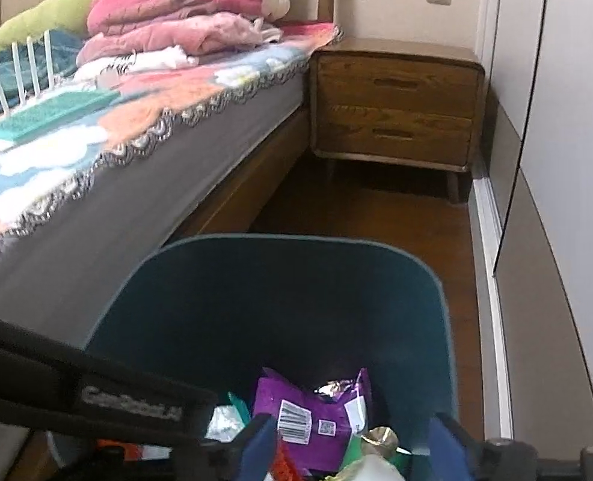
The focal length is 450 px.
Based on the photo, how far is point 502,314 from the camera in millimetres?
718

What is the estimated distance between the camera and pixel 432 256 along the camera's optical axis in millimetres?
1076

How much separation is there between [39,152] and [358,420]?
20.12 inches

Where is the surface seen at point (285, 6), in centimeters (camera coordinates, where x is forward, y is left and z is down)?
(130.0, 5.9, -75.3)

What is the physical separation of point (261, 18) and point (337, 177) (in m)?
0.567

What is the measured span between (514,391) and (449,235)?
649 mm

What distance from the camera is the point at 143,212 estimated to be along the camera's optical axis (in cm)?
59.4

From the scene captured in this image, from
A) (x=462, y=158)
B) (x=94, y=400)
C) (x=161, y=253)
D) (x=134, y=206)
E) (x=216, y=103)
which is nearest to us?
(x=94, y=400)

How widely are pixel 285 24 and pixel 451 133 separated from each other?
2.186ft

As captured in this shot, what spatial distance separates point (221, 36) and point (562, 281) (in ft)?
2.853

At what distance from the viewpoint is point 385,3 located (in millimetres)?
1394

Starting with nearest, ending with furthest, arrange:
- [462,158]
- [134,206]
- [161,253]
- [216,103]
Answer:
[161,253], [134,206], [216,103], [462,158]

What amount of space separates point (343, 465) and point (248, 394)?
119 mm

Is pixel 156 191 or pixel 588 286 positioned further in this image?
pixel 156 191

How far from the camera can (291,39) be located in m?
1.261

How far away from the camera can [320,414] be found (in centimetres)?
35.0

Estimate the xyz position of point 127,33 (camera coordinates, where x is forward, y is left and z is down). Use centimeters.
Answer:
(98.4, 43.4, -52.9)

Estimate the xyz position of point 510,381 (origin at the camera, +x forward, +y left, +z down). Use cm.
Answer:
(58.9, -31.9, 20.4)

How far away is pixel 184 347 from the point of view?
35.4 centimetres

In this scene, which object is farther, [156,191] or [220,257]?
[156,191]

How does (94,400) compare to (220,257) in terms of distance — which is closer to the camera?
(94,400)

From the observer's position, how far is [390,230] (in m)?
1.177

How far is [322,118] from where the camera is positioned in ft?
4.252
